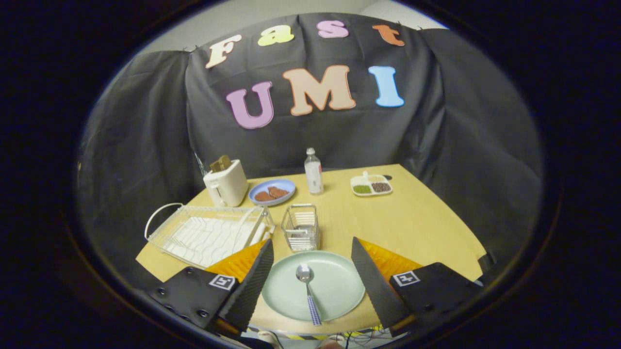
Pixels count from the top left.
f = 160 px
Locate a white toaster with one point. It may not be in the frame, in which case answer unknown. (x=226, y=182)
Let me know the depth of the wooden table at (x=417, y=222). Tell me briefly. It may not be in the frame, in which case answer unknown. The camera is 37.9 cm from the wooden table at (x=417, y=222).
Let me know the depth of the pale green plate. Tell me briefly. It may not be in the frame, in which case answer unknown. It's about 24.7 cm away.
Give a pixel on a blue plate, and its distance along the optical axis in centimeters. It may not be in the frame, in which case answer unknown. (x=272, y=191), 64.2 cm
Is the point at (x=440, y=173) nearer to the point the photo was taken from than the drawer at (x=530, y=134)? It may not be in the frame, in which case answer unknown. unknown
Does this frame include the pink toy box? no
